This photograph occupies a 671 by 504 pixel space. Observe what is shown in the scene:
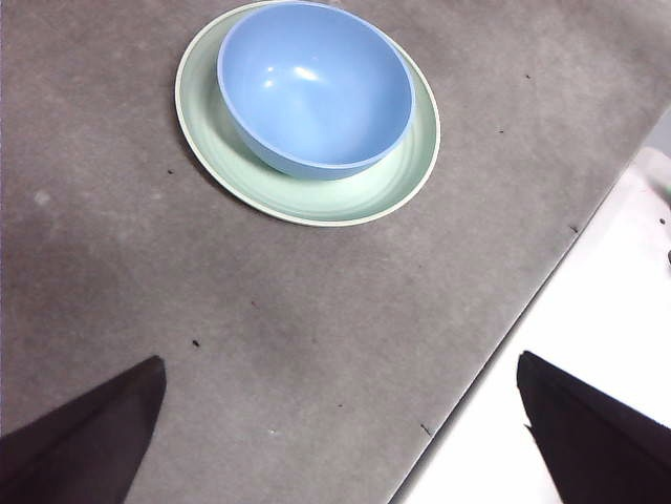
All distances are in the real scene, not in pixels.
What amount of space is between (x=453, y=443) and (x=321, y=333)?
0.11 metres

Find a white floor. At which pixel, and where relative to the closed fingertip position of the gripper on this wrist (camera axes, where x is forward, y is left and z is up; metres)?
[586, 316], offset (0.255, -0.191, -0.021)

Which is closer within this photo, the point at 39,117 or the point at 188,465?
the point at 188,465

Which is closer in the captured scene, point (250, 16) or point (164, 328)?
point (164, 328)

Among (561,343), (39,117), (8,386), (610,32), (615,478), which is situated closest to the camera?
(615,478)

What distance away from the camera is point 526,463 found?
0.32m

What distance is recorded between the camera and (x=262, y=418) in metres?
0.29

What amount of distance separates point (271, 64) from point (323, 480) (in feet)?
0.97

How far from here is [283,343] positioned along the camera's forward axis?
30.9 cm

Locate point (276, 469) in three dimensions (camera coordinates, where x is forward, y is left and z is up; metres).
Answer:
(0.282, 0.040, -0.128)

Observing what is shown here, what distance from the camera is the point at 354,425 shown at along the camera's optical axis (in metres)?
0.30

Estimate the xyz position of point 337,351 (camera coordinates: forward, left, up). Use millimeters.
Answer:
(316, 4, -66)

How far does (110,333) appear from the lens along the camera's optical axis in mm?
285

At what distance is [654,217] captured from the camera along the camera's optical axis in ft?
1.43

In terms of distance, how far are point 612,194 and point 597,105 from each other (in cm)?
10.0

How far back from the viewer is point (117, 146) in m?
0.33

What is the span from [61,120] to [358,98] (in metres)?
0.21

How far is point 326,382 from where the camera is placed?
30.7 centimetres
